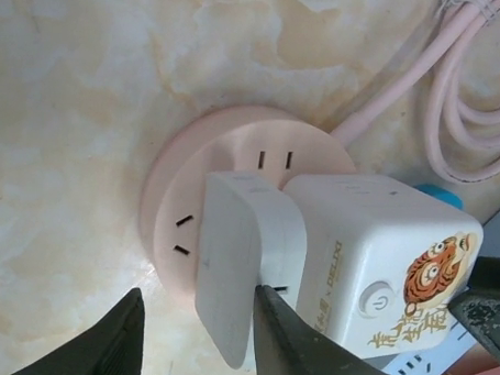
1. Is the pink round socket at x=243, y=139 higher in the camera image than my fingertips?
Yes
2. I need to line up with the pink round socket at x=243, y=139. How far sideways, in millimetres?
Right by 17 mm
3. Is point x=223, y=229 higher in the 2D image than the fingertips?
Yes
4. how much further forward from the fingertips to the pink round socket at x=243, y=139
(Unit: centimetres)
6.9 cm
